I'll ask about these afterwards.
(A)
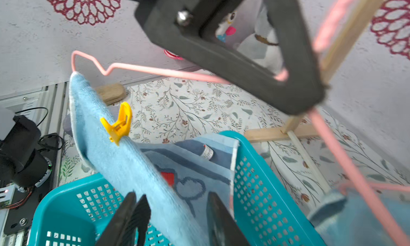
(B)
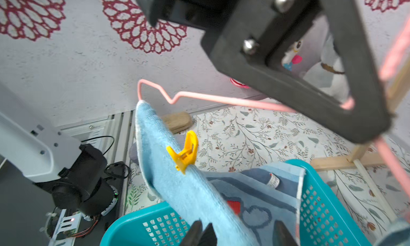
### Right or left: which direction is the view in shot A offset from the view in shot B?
Right

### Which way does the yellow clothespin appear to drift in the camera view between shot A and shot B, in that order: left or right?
Right

